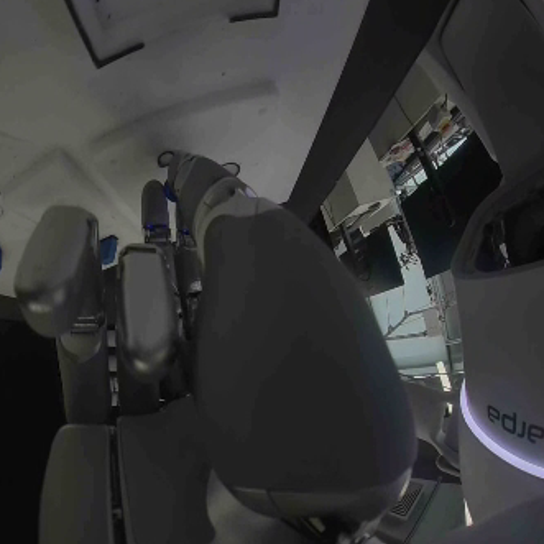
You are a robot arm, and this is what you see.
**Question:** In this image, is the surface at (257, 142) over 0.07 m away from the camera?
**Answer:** Yes

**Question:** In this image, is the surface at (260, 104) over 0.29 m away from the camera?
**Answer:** No

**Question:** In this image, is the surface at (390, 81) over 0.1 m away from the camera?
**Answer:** Yes

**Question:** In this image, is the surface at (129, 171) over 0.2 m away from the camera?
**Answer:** No

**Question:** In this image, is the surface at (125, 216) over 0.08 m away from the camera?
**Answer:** Yes

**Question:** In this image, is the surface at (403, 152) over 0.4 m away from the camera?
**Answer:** Yes

